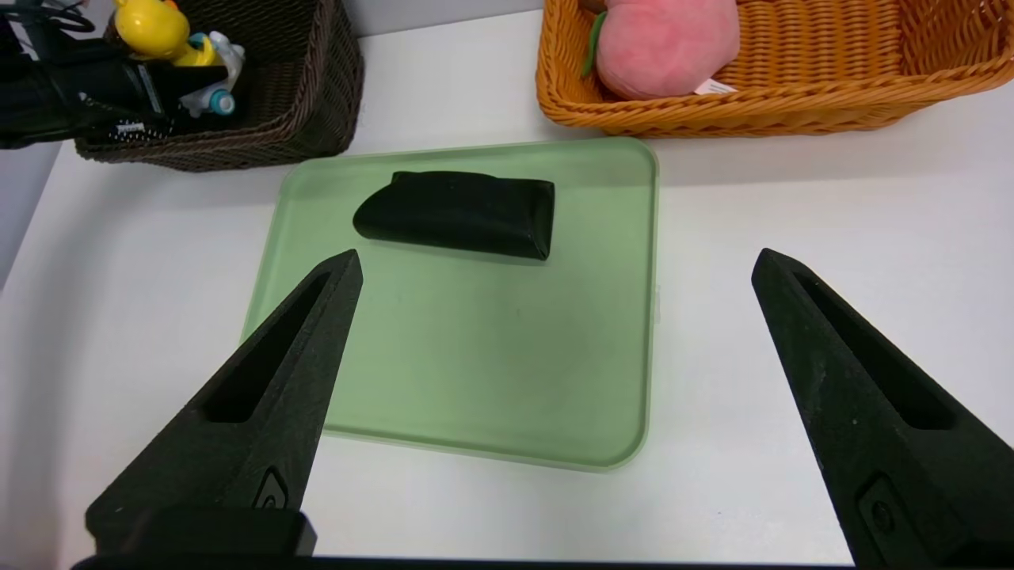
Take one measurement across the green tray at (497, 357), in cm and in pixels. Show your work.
Real size ≈ 27.2 cm
Opposite edges: (441, 448), (458, 149)
Size in the image = √((458 − 441)² + (448 − 149)²) = 299 px
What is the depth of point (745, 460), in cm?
34.5
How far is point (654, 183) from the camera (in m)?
0.419
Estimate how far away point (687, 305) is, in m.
0.388
